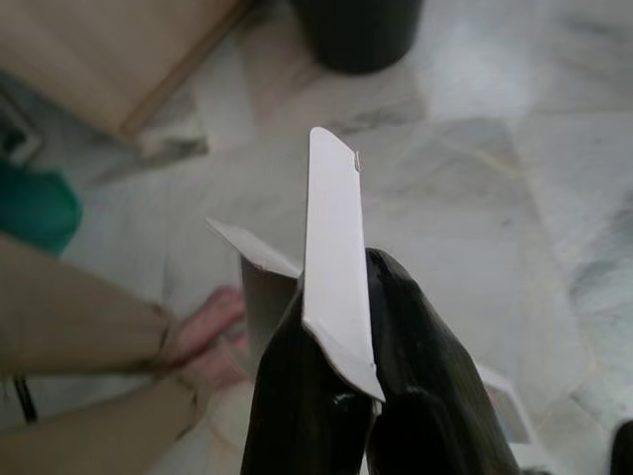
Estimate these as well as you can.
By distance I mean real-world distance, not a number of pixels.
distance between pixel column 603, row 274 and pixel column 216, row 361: 62.7 centimeters
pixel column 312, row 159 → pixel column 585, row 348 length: 67.4 centimeters
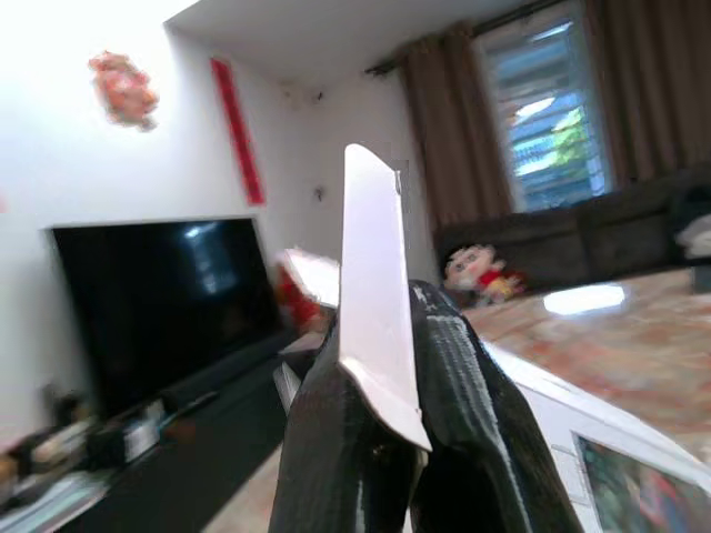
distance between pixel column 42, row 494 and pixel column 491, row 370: 115.3 centimeters
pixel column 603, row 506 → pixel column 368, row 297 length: 9.6 centimeters
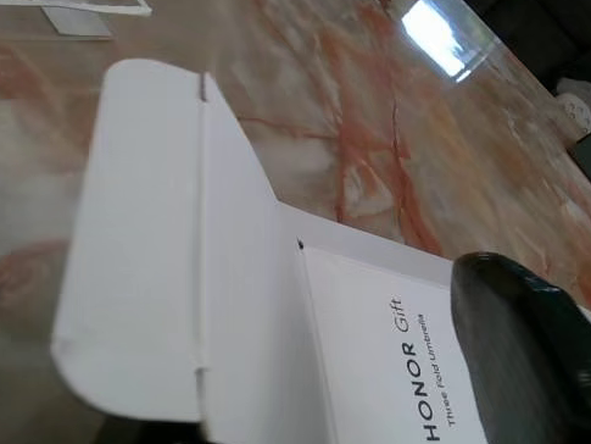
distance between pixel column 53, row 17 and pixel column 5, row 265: 10.2 centimeters
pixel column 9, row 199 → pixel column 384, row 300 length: 10.8 centimeters
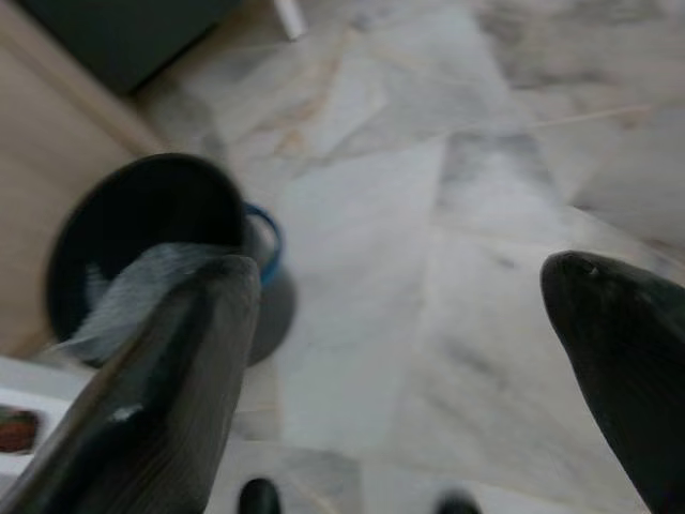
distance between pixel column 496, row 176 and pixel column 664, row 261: 30.5 centimeters
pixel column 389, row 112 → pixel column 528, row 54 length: 30.2 centimeters
